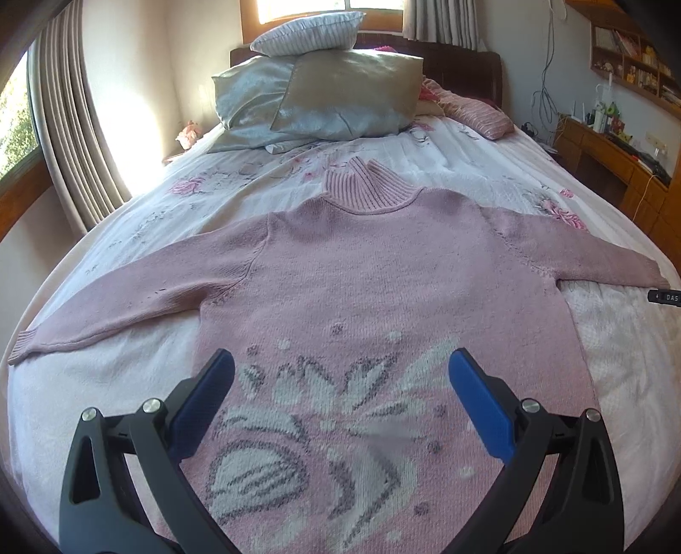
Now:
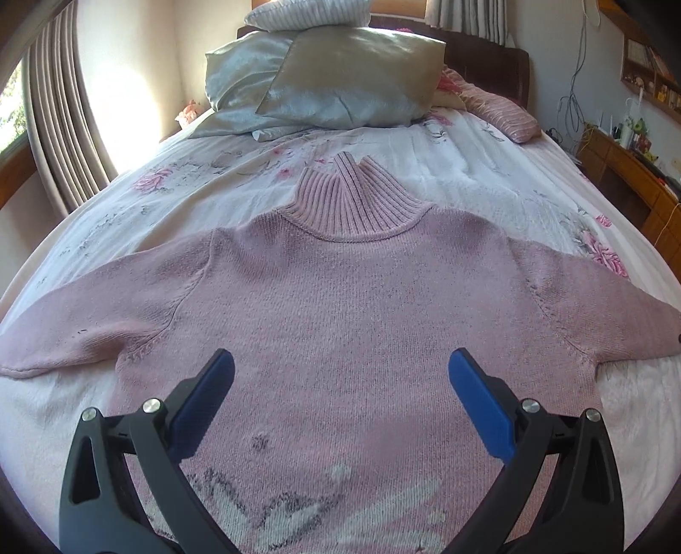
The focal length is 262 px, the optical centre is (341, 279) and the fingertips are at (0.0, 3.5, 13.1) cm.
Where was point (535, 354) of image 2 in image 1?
[505, 269]
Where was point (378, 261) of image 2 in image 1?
[392, 223]
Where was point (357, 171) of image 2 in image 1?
[367, 169]
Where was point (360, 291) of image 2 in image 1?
[384, 240]
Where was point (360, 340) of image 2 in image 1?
[390, 265]
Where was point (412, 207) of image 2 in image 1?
[409, 190]
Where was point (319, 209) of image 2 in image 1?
[344, 196]
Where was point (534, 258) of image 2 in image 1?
[500, 217]
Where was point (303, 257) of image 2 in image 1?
[342, 224]
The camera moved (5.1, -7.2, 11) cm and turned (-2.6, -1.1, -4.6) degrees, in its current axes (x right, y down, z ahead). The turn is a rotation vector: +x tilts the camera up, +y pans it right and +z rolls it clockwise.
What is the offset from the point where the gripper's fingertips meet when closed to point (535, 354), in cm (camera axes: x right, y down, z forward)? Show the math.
Match in image 1: (505, 269)
Lens distortion: too large to triangulate
Estimated depth ≈ 16.8 cm
Right of the camera ≈ 16.2 cm
Down from the camera ≈ 6.3 cm
Offset = (right, down, depth) − fingertips = (16.2, 6.3, 16.8) − (0.0, 3.5, 13.1) = (16.2, 2.8, 3.7) cm
Between the fingers? no
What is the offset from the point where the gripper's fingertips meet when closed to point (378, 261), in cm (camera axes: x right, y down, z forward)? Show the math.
Match in image 1: (392, 223)
Lens distortion: too large to triangulate
Estimated depth ≈ 23.8 cm
Right of the camera = (x − centre x) × depth / focal length = (378 − 341) × 23.8 / 262 = 3.4 cm
Down from the camera = (y − centre y) × depth / focal length = (261 − 279) × 23.8 / 262 = -1.6 cm
Offset = (right, down, depth) − fingertips = (3.4, -1.6, 23.8) − (0.0, 3.5, 13.1) = (3.4, -5.1, 10.7) cm
Between the fingers? no
